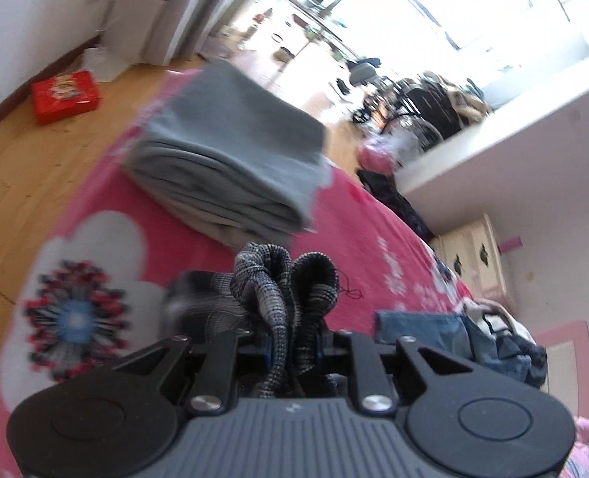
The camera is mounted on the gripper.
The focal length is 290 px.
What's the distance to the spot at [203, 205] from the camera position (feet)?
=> 1.0
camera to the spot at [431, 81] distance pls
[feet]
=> 5.2
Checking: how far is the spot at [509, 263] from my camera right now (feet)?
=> 5.0
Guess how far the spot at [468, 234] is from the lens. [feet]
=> 5.3
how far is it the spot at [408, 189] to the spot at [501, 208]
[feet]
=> 2.2
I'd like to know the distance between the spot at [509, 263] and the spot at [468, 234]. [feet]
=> 1.2
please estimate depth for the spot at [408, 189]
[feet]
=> 5.7
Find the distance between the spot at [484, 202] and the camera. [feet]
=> 5.1
